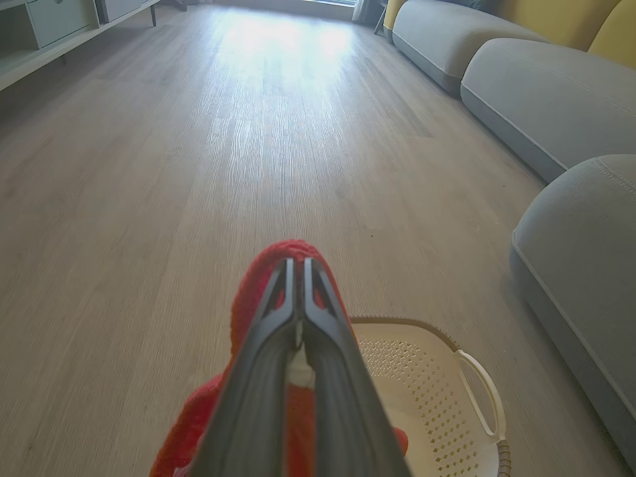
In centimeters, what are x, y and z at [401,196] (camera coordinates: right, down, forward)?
(25.3, -13.1, 99.9)

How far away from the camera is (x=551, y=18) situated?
1.697 metres

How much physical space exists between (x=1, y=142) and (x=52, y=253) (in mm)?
575

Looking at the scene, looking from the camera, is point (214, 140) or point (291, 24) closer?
point (214, 140)

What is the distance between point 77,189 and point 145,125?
0.396 meters

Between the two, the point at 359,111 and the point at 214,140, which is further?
the point at 359,111

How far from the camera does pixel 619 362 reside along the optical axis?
48.8 cm

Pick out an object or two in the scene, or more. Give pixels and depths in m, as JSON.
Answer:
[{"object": "basket", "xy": [470, 391], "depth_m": 0.444}]

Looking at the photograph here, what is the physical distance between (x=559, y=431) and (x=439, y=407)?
0.248 metres

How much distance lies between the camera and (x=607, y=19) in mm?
1456

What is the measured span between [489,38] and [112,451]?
2.053 metres

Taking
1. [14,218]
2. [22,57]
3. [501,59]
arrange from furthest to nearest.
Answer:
[501,59] > [22,57] > [14,218]

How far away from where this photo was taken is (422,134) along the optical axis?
1.353 metres

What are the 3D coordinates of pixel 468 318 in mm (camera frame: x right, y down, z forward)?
(317, 170, 696)

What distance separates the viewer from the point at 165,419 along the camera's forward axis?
48.2cm

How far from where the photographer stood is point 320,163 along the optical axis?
107.9cm

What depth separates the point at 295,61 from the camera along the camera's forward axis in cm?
189.1

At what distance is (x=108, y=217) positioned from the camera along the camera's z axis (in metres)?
0.761
